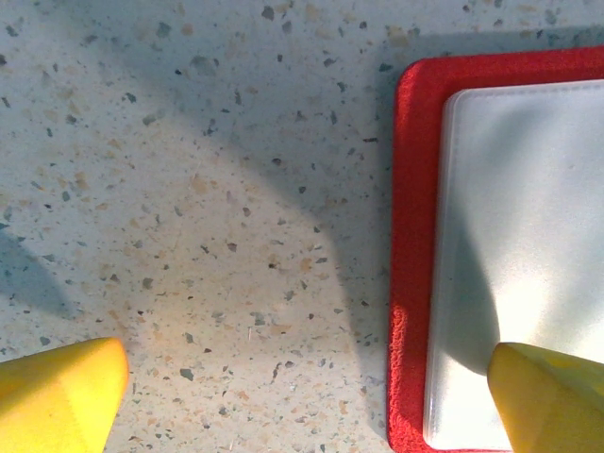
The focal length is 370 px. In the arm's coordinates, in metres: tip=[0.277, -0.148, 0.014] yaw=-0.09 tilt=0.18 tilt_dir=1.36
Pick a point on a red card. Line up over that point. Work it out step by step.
Red card: pixel (430, 80)
Spot straight below the gripper: (306, 347)
Offset right in the picture: about 0.025 m
Offset up in the picture: about 0.067 m
Picture right, in the arm's axes = (cos(yaw), sin(yaw)) = (cos(-0.09), sin(-0.09)) = (0.996, -0.090)
Picture up, in the arm's axes = (-sin(yaw), cos(yaw)) = (0.090, 0.996)
Move = offset right * picture right + offset up * picture up = 0.025 * (0.996, -0.090) + 0.067 * (0.090, 0.996) = (0.031, 0.064) m
Goal = tip + move = (0.277, -0.148) + (0.031, 0.064) = (0.308, -0.084) m
Distance to move = sqrt(0.031^2 + 0.064^2) = 0.071 m
Lined up to begin with (within 0.02 m)? 0.071 >= 0.02, so no
